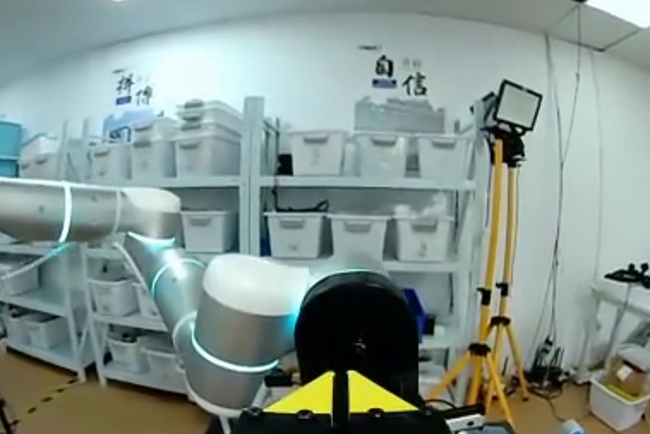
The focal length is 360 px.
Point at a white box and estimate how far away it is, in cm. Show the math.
Position in the image: (292, 230)
Edges: (270, 235), (321, 235)
Apparent size = 321 - 270 = 51 px
True size ≈ 25.8 cm
Depth = focal length * true size / apparent size = 360 * 25.8 / 51 = 182.1 cm
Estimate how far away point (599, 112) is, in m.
2.18
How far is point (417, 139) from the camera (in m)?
1.76
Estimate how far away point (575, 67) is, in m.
2.15
